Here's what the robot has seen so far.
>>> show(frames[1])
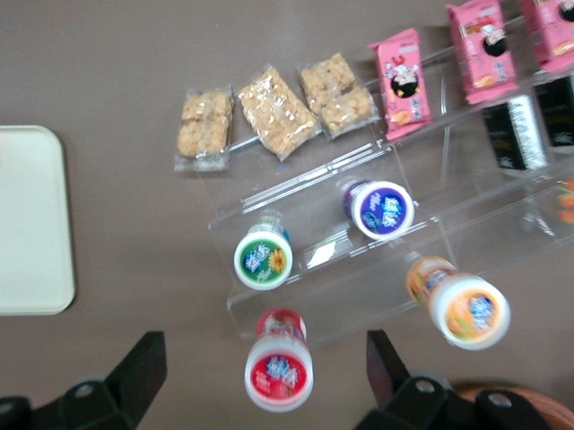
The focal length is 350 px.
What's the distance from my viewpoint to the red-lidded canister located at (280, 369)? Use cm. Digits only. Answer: 27.5
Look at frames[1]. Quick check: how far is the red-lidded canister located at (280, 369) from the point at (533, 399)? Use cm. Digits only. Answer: 42.4
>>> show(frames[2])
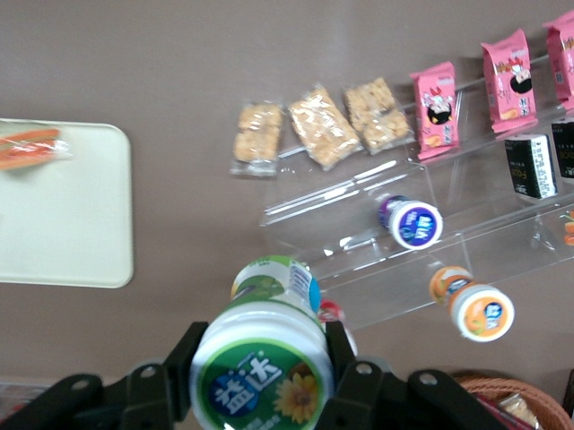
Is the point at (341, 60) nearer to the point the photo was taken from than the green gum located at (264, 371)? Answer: no
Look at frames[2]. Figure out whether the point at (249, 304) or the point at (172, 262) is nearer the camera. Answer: point at (249, 304)
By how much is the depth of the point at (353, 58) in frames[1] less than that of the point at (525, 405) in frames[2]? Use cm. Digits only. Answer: 10.4
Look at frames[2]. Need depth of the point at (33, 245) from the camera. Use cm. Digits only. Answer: 57.2
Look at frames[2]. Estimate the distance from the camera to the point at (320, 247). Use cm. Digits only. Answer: 56.5
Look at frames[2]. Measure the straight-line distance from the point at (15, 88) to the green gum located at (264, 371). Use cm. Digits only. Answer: 64.2
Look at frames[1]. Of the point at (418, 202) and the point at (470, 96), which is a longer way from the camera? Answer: point at (418, 202)
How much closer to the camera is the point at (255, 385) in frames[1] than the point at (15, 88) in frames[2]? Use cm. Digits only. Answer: 25.9
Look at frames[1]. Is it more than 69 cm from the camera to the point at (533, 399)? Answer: no
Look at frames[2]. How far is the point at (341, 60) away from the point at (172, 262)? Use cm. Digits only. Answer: 42.0
